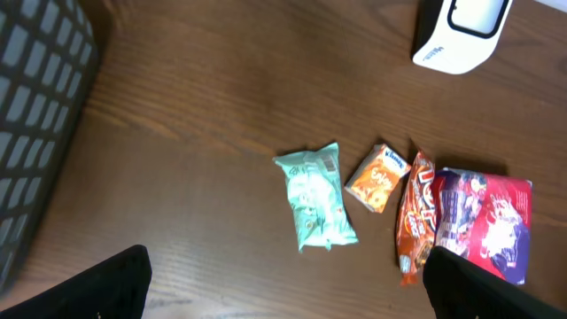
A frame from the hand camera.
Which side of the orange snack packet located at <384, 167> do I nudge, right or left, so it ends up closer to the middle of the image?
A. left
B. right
B
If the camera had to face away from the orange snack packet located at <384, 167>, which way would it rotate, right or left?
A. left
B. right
A
